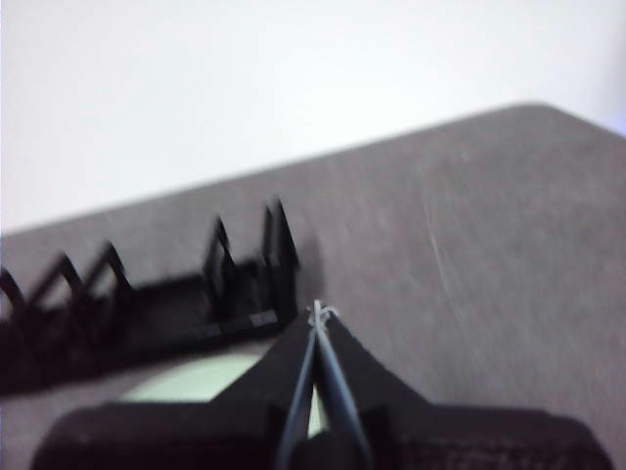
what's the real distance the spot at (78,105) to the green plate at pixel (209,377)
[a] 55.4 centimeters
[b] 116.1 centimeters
[a]
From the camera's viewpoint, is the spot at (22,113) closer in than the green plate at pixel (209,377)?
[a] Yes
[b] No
[b]
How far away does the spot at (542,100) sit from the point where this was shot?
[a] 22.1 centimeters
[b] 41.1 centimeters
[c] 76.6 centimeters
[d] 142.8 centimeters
[c]
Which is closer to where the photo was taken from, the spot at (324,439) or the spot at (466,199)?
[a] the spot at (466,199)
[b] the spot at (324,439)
[b]
